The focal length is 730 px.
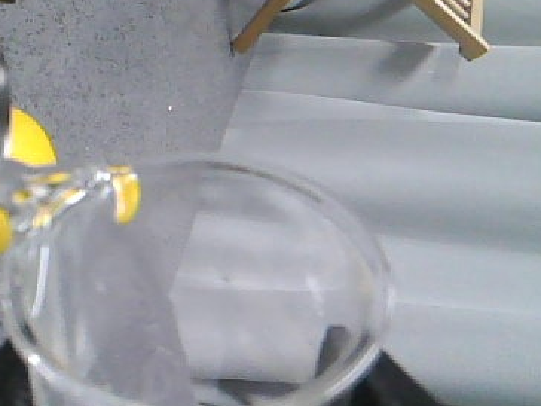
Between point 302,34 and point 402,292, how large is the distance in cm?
39.8

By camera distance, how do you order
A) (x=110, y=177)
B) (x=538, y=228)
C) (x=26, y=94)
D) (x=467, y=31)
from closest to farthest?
(x=110, y=177), (x=26, y=94), (x=538, y=228), (x=467, y=31)

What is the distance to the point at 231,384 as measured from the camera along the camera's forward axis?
0.133 m

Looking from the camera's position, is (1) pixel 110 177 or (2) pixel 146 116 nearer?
(1) pixel 110 177

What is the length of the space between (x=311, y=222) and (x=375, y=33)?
2.662ft

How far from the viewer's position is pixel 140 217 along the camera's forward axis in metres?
0.118

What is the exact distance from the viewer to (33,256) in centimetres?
9.9

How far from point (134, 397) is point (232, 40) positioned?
2.381 ft

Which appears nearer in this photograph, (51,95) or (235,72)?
(51,95)

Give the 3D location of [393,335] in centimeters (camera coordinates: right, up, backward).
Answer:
(10.2, -11.1, -63.2)

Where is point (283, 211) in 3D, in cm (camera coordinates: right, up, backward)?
(0.2, -0.2, -14.2)

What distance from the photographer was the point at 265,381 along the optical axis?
0.426 feet

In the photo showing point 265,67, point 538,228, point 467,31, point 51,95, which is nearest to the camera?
point 51,95

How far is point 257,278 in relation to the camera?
14.9 cm

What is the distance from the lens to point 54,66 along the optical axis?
46.2cm

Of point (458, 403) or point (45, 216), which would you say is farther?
point (458, 403)

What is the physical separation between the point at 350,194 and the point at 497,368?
0.223m

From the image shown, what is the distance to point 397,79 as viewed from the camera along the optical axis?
0.832m

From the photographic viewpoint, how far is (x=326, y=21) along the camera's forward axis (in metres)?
0.944

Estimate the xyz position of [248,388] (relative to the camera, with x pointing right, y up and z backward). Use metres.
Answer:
(-0.004, -0.033, -0.131)

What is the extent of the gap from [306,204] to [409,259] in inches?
23.15

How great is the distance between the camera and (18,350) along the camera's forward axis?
0.099m

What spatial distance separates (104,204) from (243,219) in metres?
0.043
